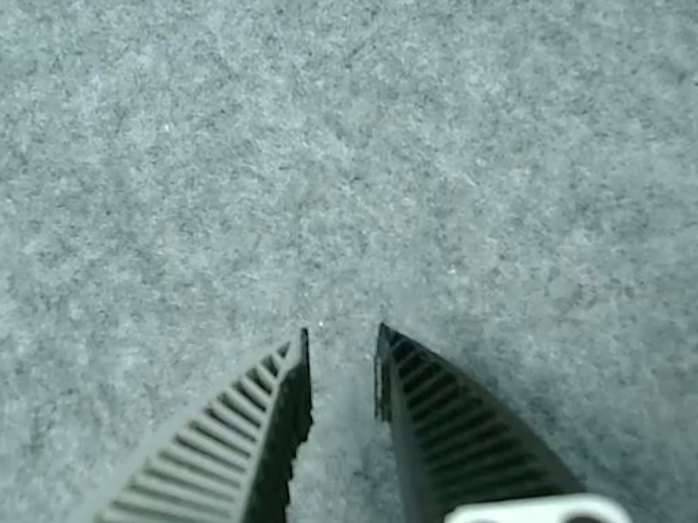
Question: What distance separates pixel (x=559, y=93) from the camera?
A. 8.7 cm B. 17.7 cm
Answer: B. 17.7 cm

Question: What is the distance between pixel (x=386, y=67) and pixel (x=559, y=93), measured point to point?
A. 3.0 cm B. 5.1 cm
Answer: B. 5.1 cm

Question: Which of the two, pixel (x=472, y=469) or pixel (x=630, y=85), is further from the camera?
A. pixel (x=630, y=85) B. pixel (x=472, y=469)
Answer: A. pixel (x=630, y=85)

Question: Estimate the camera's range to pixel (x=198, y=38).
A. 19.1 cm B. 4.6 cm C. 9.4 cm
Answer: A. 19.1 cm

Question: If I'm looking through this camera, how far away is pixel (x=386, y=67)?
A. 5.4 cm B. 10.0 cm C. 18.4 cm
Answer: C. 18.4 cm

